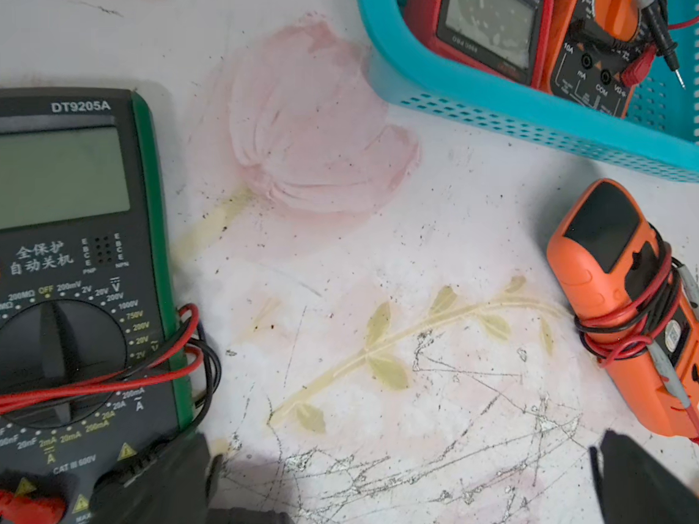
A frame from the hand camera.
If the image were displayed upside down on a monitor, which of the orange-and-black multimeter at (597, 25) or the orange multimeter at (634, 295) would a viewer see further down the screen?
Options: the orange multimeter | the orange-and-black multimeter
the orange-and-black multimeter

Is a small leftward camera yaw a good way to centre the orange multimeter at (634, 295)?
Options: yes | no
no

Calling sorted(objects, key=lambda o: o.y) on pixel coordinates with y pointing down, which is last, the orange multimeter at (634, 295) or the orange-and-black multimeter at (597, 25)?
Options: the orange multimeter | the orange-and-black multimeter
the orange multimeter

